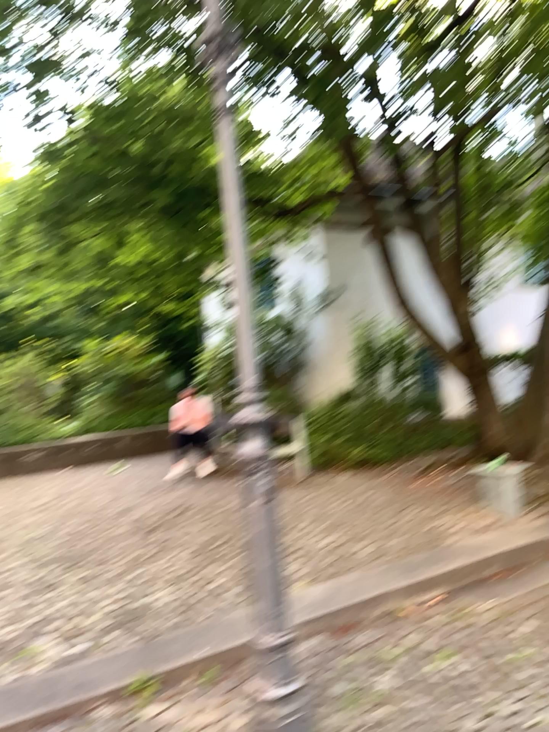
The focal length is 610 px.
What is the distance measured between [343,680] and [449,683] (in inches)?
18.1

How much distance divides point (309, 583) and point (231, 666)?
101cm

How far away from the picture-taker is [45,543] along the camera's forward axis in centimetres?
498

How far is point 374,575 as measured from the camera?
3910 mm

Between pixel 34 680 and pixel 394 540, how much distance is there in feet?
8.93

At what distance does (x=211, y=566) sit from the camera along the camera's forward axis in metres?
4.14

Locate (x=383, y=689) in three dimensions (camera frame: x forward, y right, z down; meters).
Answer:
(2.63, 0.47, 1.42)

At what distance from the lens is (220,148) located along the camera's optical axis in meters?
2.14

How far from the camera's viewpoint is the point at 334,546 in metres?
4.50

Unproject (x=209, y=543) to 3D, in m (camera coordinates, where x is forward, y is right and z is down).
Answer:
(4.66, -0.49, 1.41)

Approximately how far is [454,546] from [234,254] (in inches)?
125

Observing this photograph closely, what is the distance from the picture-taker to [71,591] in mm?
3816

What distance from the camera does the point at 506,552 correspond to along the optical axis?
444 centimetres

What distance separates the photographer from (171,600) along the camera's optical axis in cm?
357

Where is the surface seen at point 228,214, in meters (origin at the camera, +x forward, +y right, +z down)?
(2.12, -0.15, -0.50)

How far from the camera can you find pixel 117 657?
290 cm
